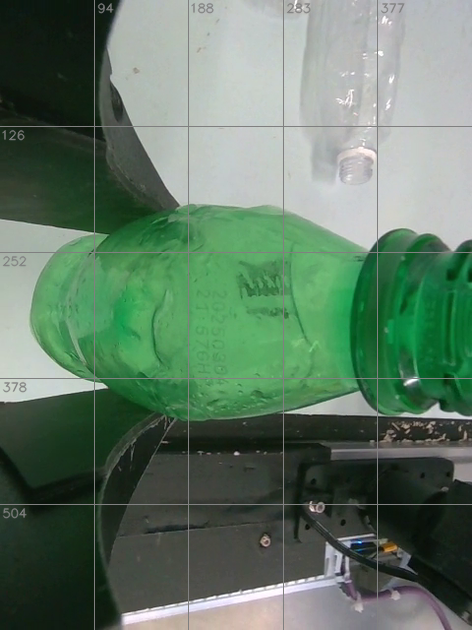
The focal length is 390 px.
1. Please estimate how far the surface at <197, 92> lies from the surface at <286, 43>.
About 10.2 centimetres.
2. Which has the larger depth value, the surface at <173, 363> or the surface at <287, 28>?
The surface at <287, 28>.
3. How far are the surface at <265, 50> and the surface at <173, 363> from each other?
About 33.6 centimetres.
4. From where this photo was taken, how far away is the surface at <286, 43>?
About 33.1 centimetres.
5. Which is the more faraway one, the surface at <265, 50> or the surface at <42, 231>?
The surface at <265, 50>.
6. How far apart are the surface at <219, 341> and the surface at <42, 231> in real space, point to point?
About 22.3 centimetres.
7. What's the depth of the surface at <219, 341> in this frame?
About 8.3 centimetres.
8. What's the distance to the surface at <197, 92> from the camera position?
About 29.9 centimetres.
